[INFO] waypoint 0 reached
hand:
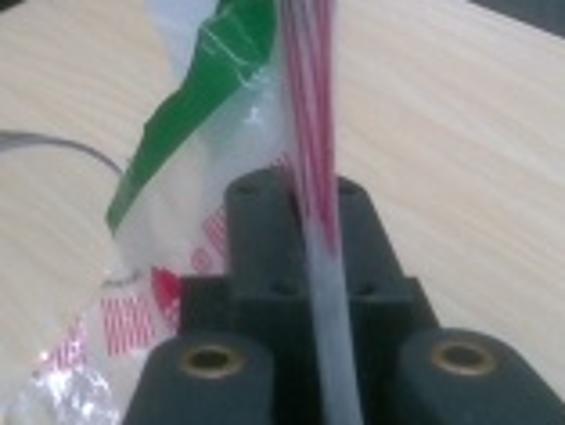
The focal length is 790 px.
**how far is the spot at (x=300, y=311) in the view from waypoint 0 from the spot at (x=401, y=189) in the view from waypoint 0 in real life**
35 cm.

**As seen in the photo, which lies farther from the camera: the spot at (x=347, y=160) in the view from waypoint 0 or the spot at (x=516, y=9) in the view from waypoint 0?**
The spot at (x=516, y=9) in the view from waypoint 0.

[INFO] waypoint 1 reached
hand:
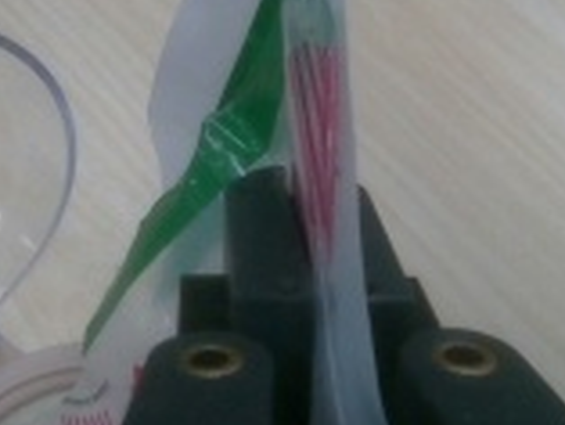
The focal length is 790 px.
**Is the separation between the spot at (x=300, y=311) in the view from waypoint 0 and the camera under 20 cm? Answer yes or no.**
Yes.

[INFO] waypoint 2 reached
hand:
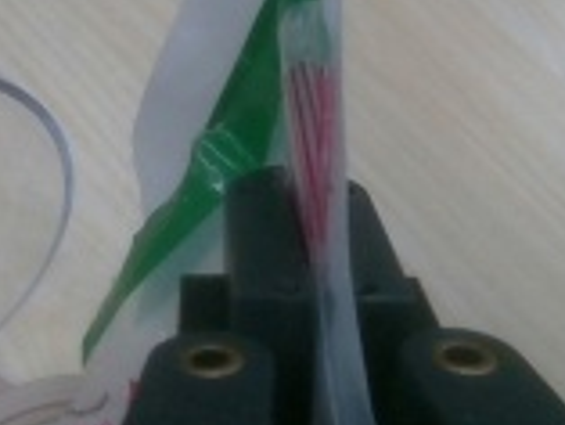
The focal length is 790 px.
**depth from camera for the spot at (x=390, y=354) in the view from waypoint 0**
8 cm.

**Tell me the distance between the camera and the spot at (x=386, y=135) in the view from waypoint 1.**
31 cm.

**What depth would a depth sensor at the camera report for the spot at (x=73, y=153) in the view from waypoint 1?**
29 cm.

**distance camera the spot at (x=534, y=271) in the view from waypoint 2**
30 cm.

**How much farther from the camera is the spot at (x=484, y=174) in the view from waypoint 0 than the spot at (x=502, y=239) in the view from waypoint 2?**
12 cm.

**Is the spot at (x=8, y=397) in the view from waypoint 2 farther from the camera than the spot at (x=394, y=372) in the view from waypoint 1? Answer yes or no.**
Yes.

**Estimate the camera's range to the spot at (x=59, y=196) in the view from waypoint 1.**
28 cm.

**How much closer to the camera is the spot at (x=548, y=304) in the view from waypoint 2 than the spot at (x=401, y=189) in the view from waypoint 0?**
12 cm.

